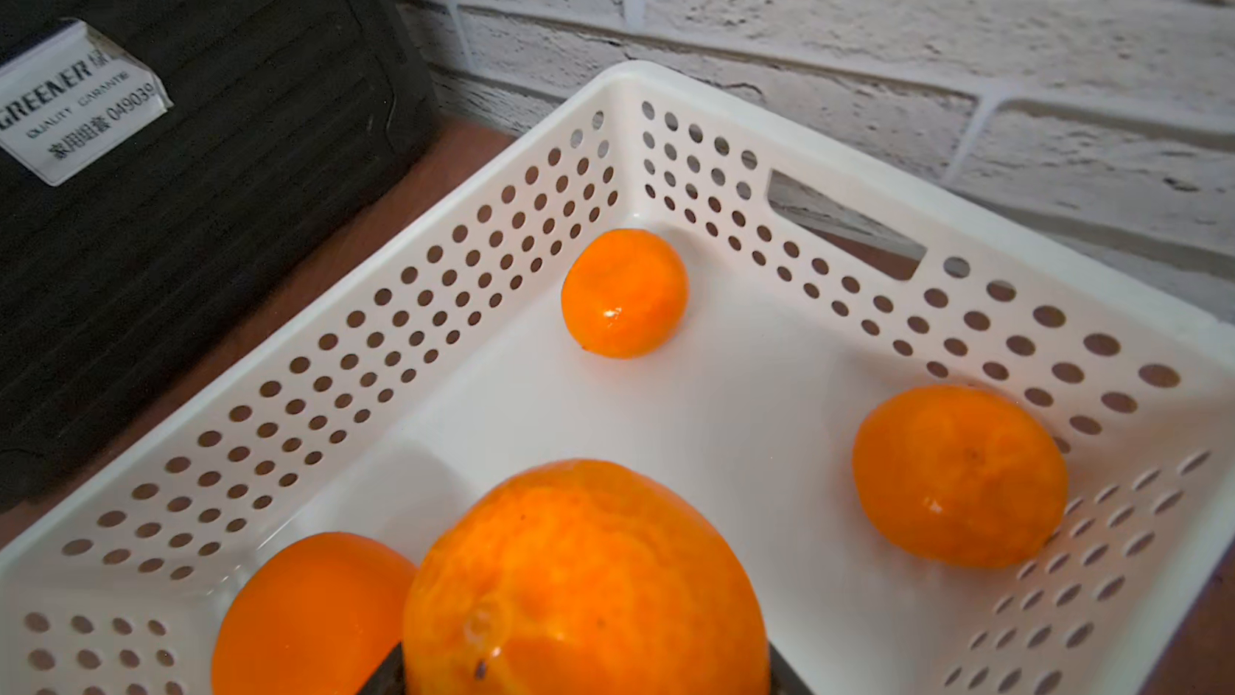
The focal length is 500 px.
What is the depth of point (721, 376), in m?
0.240
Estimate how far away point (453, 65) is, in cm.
36.9
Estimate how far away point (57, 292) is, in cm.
24.5
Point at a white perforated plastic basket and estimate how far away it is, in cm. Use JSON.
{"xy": [424, 385], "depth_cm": 25.9}
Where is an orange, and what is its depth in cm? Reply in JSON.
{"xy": [586, 653], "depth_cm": 6.7}
